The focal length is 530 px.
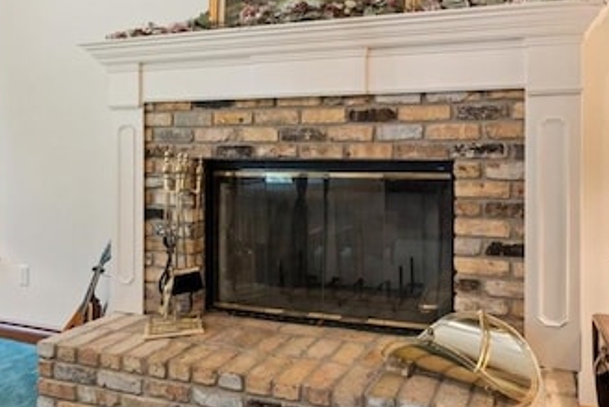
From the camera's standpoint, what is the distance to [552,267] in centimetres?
192

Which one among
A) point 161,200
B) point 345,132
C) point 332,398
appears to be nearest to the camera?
point 332,398

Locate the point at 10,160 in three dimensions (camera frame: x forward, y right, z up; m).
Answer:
(3.39, -1.72, 0.28)

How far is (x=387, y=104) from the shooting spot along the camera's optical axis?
2.18 m

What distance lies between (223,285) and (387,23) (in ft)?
4.90

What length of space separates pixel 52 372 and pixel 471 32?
2.15 meters

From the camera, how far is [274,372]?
79.2 inches

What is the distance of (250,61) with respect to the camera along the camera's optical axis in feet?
7.78

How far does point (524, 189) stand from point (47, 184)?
2.66 metres

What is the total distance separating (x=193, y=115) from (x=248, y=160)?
35cm

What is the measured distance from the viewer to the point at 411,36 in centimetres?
200

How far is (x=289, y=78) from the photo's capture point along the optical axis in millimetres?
2290

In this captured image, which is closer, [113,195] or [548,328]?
[548,328]

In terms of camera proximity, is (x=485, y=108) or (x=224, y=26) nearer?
(x=485, y=108)

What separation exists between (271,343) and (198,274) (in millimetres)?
492

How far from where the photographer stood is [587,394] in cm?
217

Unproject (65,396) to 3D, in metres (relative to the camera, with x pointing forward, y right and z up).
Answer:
(2.37, -0.93, -0.76)

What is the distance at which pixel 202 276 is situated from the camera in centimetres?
267

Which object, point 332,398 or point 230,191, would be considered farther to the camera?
point 230,191

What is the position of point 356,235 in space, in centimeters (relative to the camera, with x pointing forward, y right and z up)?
(242, 25, -14)

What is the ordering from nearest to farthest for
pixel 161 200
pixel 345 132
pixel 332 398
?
pixel 332 398
pixel 345 132
pixel 161 200

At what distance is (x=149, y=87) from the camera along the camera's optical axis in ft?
8.65

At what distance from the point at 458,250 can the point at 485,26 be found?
88 centimetres
